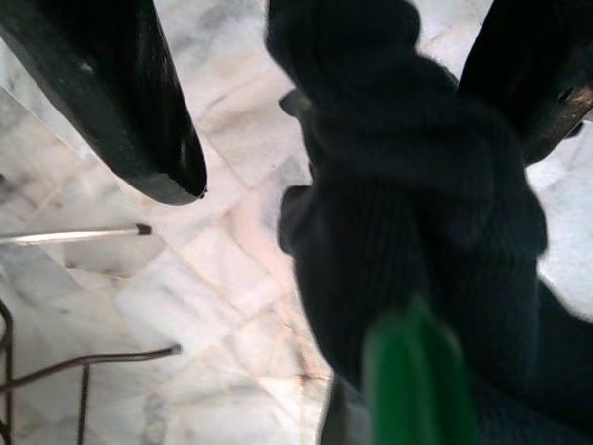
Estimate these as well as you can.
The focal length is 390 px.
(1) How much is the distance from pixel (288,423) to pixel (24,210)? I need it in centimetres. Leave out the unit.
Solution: 92.3
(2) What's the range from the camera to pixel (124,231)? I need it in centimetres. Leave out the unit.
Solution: 92.5
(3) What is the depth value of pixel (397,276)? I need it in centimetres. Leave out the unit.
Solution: 6.5
